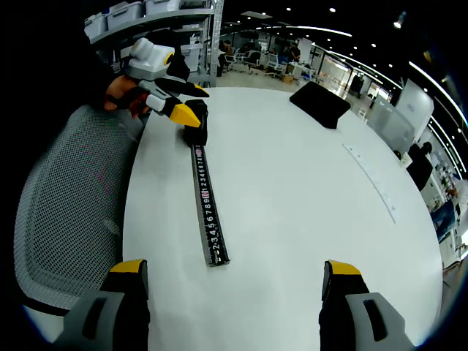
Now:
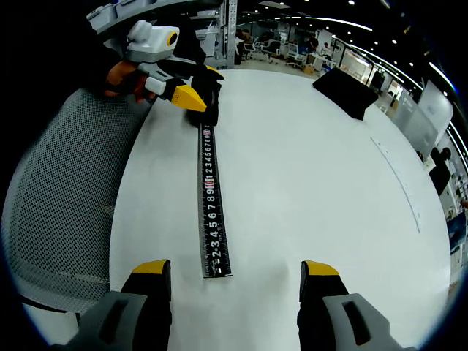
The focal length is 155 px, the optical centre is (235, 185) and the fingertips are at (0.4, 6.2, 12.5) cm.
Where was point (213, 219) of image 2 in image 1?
[211, 221]
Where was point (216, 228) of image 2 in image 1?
[214, 229]
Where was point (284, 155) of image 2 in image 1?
[265, 167]
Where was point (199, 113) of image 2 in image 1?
[193, 129]
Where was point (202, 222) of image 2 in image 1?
[203, 224]
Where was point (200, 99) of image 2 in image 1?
[195, 117]
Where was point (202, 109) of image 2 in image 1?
[197, 125]
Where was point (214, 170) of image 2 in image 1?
[208, 184]
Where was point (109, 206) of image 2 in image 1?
[114, 218]
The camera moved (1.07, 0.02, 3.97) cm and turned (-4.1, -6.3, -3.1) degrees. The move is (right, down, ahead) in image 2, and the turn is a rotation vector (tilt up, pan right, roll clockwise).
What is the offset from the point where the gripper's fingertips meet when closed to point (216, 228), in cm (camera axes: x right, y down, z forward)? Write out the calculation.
Match in image 1: (214, 229)
Lens distortion: small
With the camera's turn undone = (214, 229) rotated by (4.1, 6.3, 3.1) degrees = (229, 216)
Shift in x = 229 − 216 = 13 px
Pixels from centre = 229 − 235 = -6 px
Depth = (focal length × move right − pixels from centre × move ahead) / shift = (155 × 1.07 − (-6) × 3.97) / 13 = (165.85 − (-23.82)) / 13 = 189.67 / 13 = 14.6 cm
Right of the camera ≈ -1.9 cm
Down from the camera ≈ 4.2 cm
Offset = (right, down, depth) − fingertips = (-1.9, 4.2, 14.6) − (0.4, 6.2, 12.5) = (-2.3, -2.0, 2.1) cm
Between the fingers? no
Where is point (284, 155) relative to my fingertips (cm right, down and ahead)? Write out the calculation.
Match in image 1: (265, 167)
Lens distortion: small
With the camera's turn undone = (265, 167) rotated by (4.1, 6.3, 3.1) degrees = (285, 157)
Shift in y = 157 − 155 = 2 px, too small to triangulate
Depth ≈ 22.3 cm
Right of the camera ≈ 7.4 cm
Down from the camera ≈ -4.6 cm
Offset = (right, down, depth) − fingertips = (7.4, -4.6, 22.3) − (0.4, 6.2, 12.5) = (7.0, -10.8, 9.8) cm
Between the fingers? no
